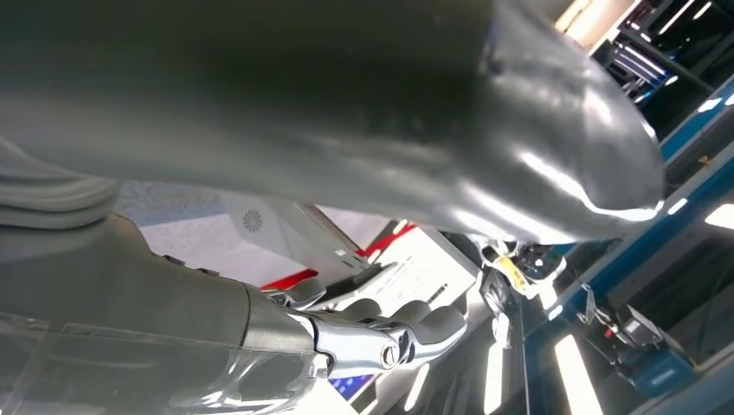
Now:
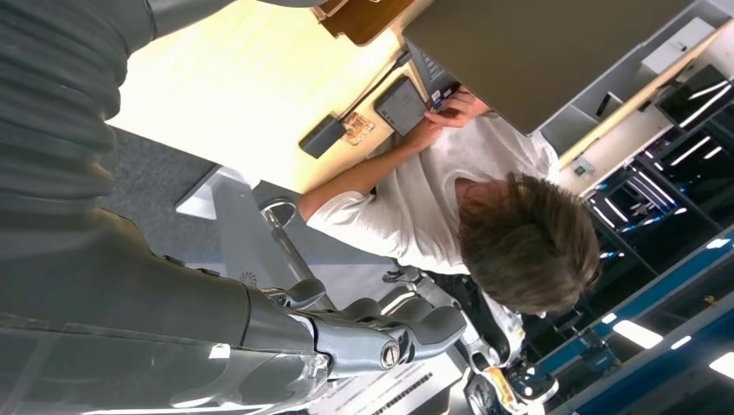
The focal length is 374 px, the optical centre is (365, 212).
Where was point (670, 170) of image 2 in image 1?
[658, 40]
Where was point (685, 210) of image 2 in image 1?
[675, 78]
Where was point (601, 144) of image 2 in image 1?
[584, 19]
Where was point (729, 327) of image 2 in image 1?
[723, 180]
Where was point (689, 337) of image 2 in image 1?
[684, 200]
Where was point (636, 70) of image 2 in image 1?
out of view
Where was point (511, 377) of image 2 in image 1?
[520, 263]
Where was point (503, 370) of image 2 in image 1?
[512, 259]
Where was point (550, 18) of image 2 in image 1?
out of view
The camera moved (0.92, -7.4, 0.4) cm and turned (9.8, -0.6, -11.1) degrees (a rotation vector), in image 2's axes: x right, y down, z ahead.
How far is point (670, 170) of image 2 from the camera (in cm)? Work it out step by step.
In image 1: (658, 40)
Lens distortion: small
Without the rotation = (658, 40) rotated by (-9.8, 0.6, 11.1) degrees = (671, 167)
Disparity in y = 167 - 170 = -3 px, too small to triangulate
Depth by eye: about 496.8 cm
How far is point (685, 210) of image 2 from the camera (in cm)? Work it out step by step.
In image 1: (675, 78)
Lens distortion: small
Without the rotation = (675, 78) rotated by (-9.8, 0.6, 11.1) degrees = (685, 205)
Disparity in y = 205 - 210 = -5 px, too small to triangulate
Depth by eye: about 472.0 cm
